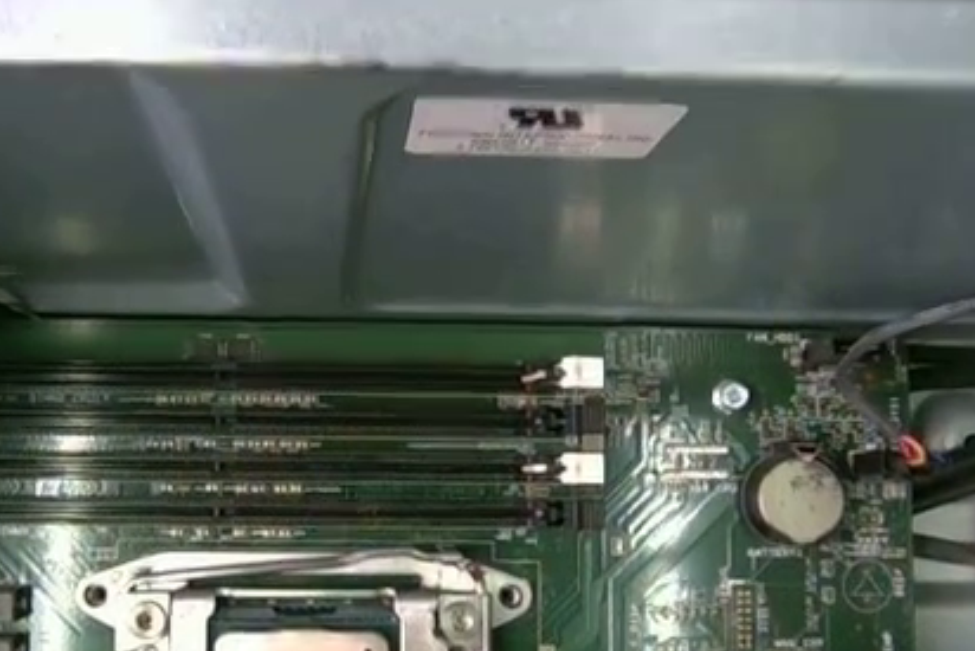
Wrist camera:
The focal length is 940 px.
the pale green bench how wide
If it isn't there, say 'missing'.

missing

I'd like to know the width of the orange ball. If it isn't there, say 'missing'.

missing

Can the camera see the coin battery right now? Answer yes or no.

Yes

